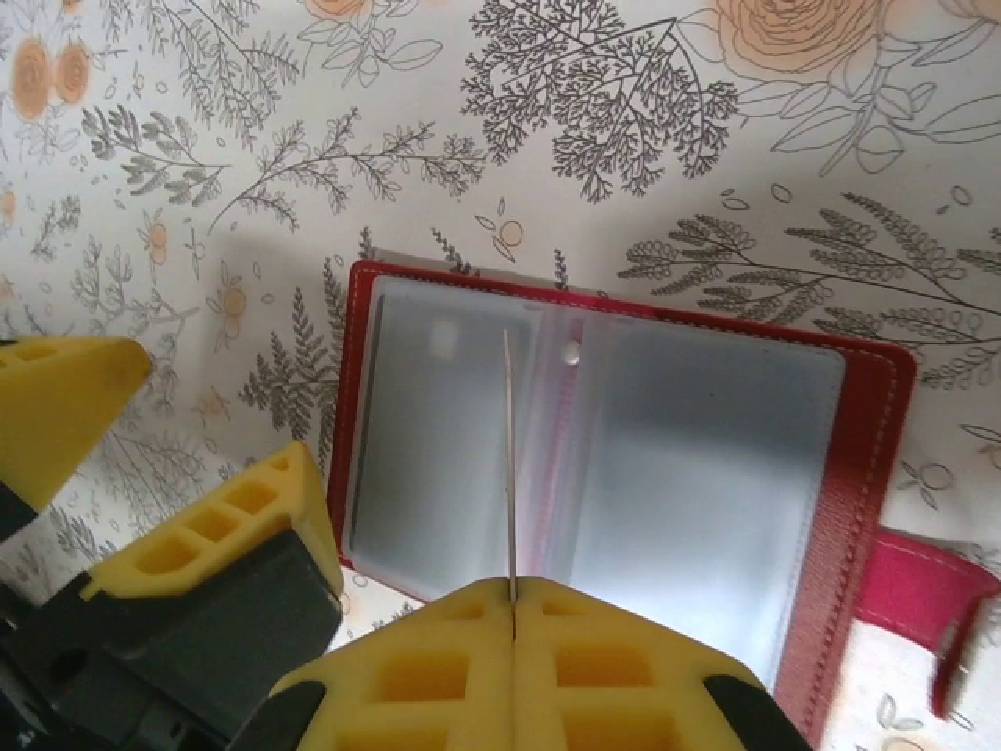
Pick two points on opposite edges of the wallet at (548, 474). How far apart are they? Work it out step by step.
Real span ~ 16.5 cm
Opposite edges: (335, 427), (877, 548)
Apparent span = sqrt((877 - 335)**2 + (548 - 427)**2) = 555 px
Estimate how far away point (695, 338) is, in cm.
15.3
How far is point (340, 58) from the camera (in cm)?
20.6
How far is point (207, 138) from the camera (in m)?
0.242
